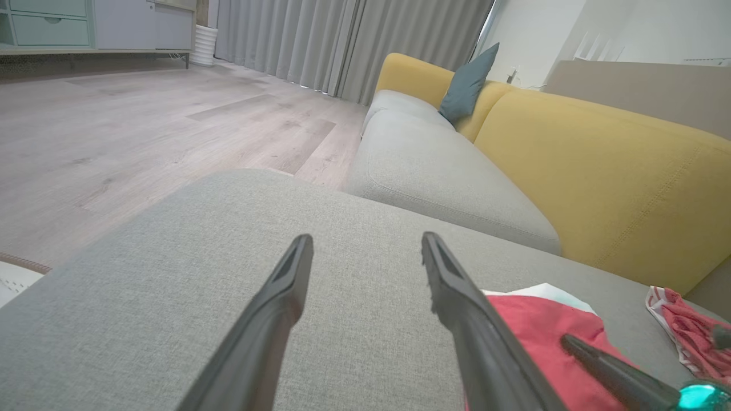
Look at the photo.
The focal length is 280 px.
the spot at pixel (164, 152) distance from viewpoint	1.14 m
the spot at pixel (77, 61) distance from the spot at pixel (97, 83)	0.54 m
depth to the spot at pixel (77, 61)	1.79 m
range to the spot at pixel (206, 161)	1.17 m
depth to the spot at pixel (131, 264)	0.24 m
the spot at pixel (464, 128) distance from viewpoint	1.80 m
